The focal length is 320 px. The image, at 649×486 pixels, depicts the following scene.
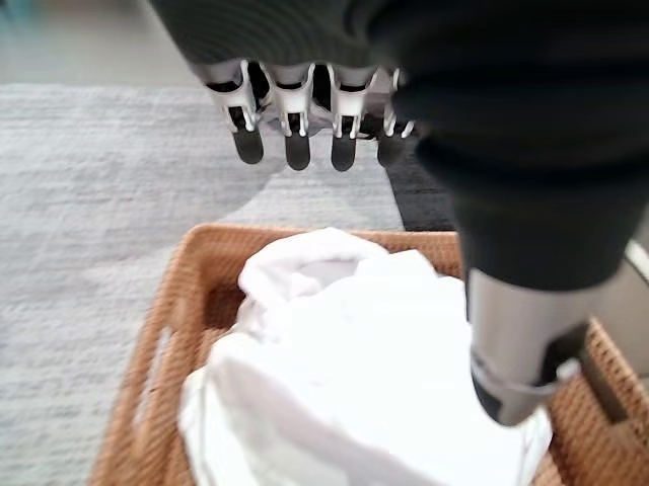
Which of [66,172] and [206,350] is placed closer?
[206,350]

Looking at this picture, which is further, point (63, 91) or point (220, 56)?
point (63, 91)

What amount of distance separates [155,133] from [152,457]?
728mm

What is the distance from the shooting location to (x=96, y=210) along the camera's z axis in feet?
1.942

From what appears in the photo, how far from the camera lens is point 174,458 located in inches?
11.52

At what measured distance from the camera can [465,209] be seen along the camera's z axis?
0.260 ft

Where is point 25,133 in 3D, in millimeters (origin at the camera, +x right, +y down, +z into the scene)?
(-714, -296, 732)

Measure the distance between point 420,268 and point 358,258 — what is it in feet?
0.231

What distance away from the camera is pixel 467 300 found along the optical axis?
10.3cm

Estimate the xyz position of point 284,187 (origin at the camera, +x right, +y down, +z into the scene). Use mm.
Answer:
(-99, -151, 660)

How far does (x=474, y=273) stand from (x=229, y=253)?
33.3 centimetres

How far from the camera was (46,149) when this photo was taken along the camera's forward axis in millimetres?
699

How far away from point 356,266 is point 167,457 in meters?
0.254

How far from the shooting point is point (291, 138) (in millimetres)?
170

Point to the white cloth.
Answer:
(345, 376)

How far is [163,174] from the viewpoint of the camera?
2.181 ft

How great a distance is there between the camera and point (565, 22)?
4.8 centimetres
